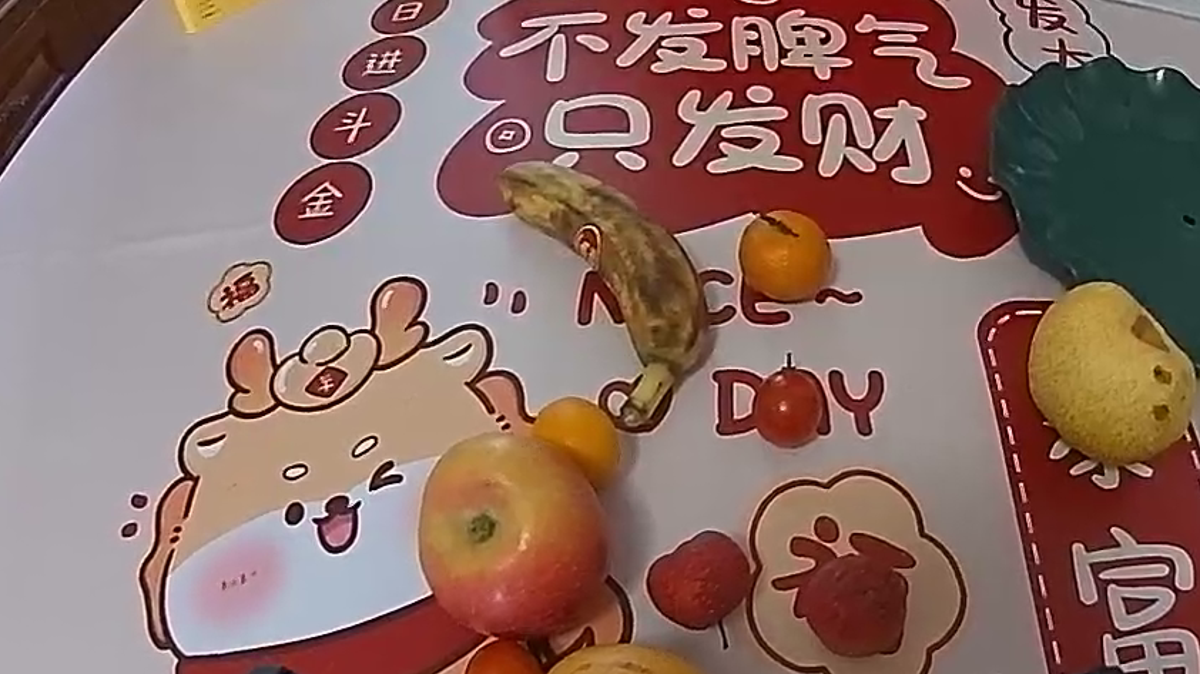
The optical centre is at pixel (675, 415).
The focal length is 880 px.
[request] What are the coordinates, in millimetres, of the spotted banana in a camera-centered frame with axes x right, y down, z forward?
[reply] -23, -63, 358
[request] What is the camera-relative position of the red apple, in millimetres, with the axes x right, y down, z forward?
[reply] -49, 32, 265
